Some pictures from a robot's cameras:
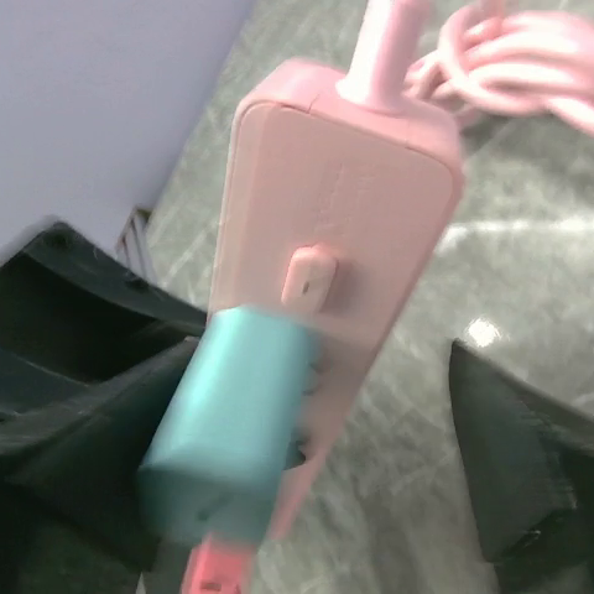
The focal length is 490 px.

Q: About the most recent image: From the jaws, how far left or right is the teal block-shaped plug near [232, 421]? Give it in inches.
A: 0.6 inches to the left.
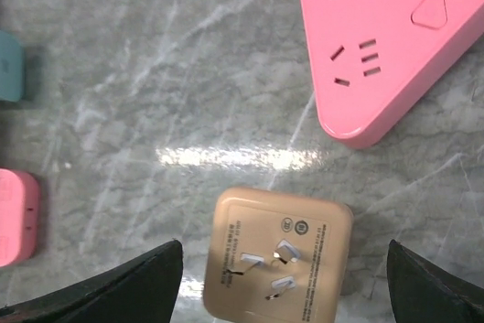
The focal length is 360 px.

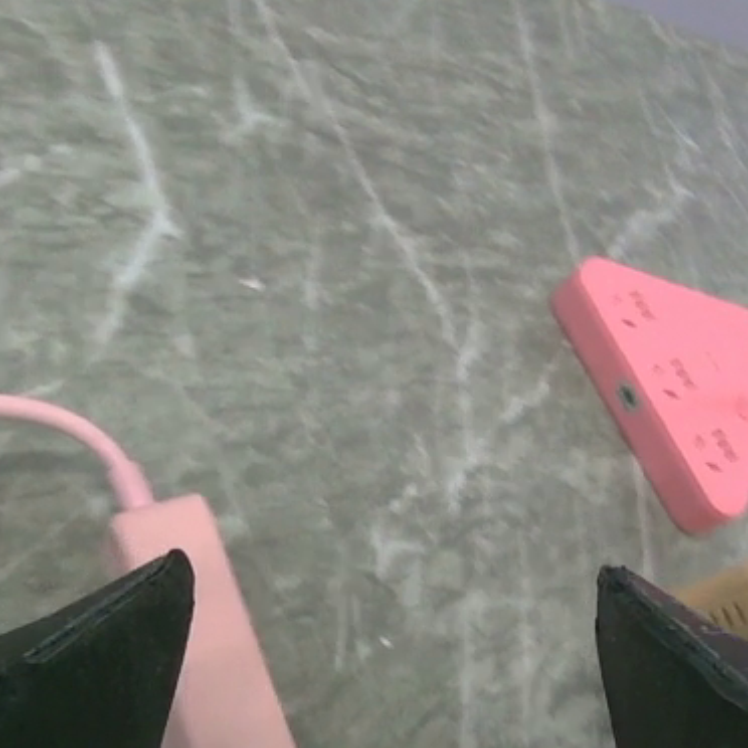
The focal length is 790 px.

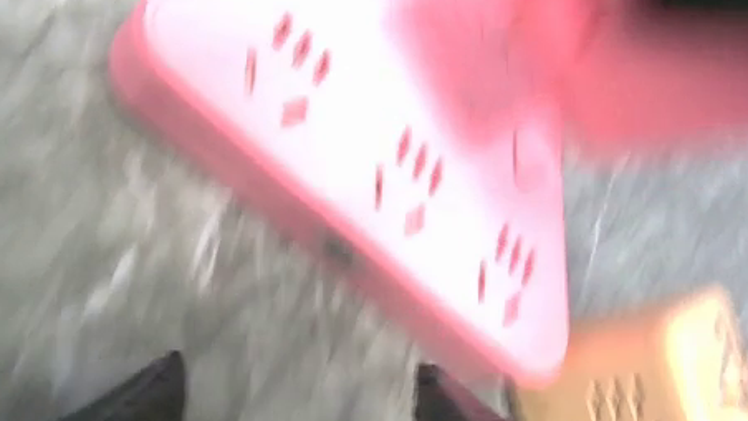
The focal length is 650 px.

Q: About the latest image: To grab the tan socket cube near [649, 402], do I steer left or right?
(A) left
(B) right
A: B
